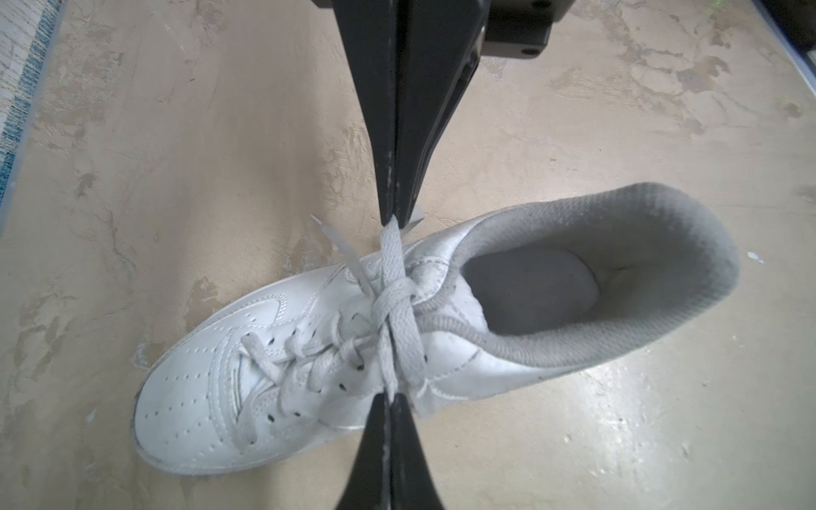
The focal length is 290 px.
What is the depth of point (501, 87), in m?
0.259
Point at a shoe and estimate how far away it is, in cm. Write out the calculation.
Position in the image: (330, 328)
Endpoints: (139, 390), (717, 218)
Span in the image = √((717 - 139)² + (390 - 218)²) = 603 px
Real span ≈ 26.6 cm
Depth = focal length × real span / span in the image = 290 × 26.6 / 603 = 12.8 cm
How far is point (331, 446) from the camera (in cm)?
18.6
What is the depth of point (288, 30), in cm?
29.6
